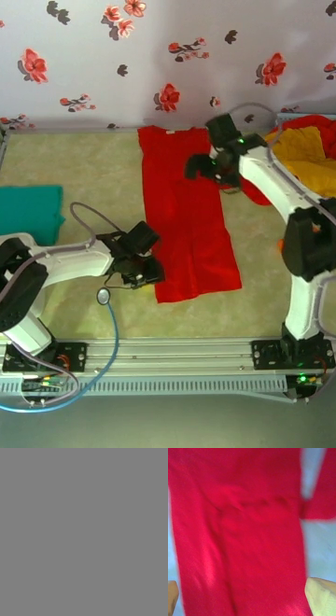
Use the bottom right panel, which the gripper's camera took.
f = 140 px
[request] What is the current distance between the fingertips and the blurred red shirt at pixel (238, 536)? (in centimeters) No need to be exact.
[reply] 14
